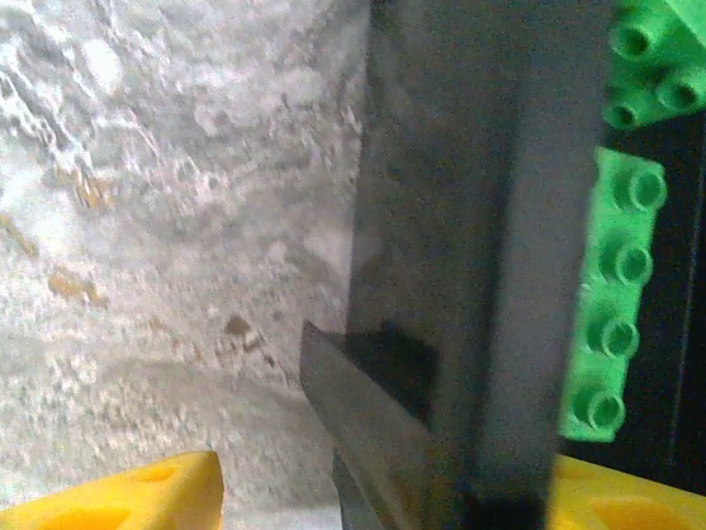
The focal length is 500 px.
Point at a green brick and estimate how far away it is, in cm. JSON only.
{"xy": [630, 188], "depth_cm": 10.5}
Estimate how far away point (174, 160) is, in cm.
10.4
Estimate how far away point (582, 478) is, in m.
0.075
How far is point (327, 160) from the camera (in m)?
0.113
